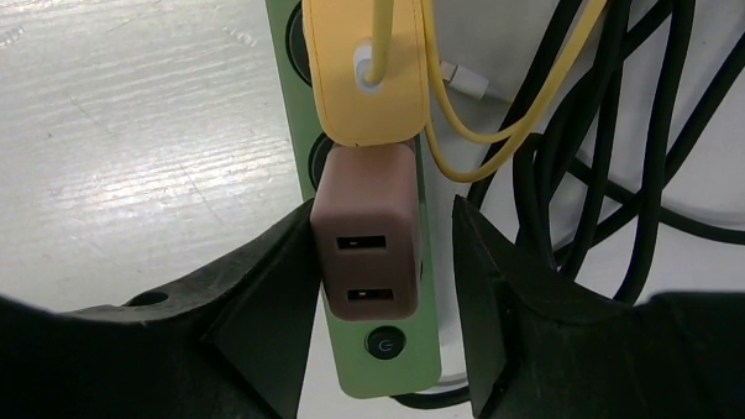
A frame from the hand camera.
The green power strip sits 9.9 cm from the gripper's fingertips.
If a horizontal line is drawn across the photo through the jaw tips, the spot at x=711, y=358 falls below it.
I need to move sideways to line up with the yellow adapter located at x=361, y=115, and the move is 0.6 cm left.
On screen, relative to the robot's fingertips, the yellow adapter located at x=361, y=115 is higher.
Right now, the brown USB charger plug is 3.1 cm from the gripper tips.
